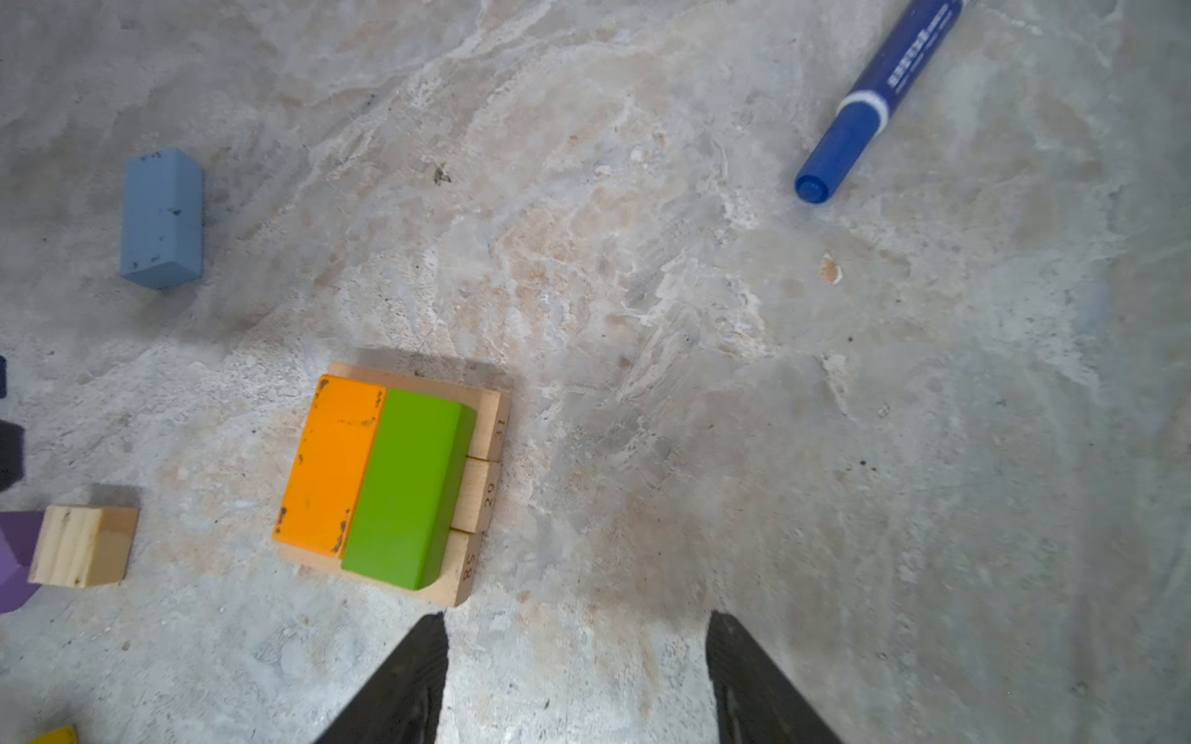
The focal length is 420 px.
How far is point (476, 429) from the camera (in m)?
0.160
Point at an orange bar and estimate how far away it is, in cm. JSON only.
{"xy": [316, 513], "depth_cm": 14.8}
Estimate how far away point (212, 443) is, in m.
0.191
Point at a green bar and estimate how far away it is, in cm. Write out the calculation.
Location: (394, 549)
Opposite edges: (364, 477), (455, 502)
Size in the image = √((455 − 364)² + (502 − 477)²) = 94 px
Real size ≈ 3.2 cm
Distance from the camera = focal length × real size / size in the image = 420 × 3.2 / 94 = 14.3 cm
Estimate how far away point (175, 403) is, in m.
0.198
